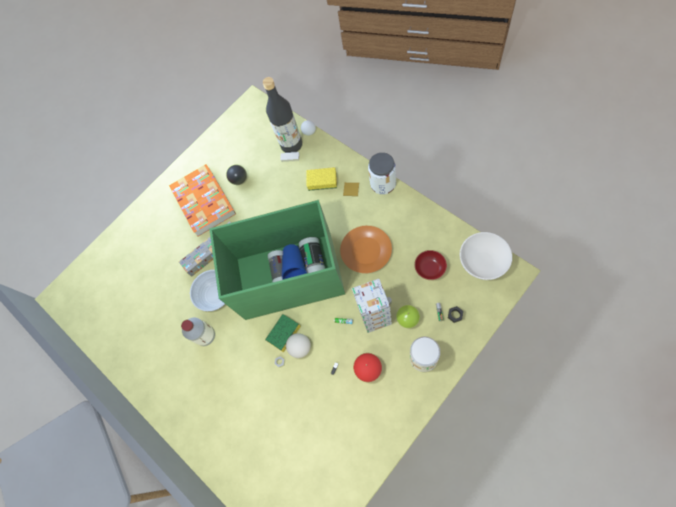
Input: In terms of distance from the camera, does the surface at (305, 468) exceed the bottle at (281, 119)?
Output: no
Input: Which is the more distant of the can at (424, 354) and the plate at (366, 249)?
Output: plate
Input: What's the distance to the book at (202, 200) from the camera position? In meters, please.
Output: 1.54
